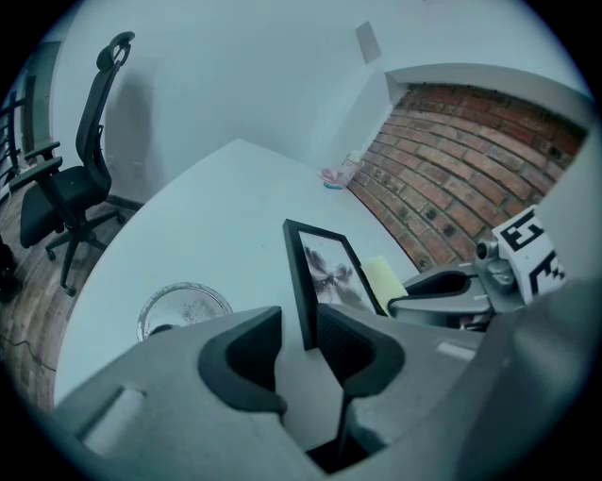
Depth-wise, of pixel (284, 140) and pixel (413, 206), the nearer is pixel (413, 206).
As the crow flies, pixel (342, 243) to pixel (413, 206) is 39.6 centimetres.
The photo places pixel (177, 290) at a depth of 8.0 centimetres.
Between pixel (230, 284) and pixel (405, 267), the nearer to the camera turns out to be pixel (230, 284).
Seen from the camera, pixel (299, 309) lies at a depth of 11.5 centimetres.
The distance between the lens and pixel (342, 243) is 22.2 centimetres.
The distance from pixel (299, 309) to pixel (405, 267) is 34.4 centimetres.
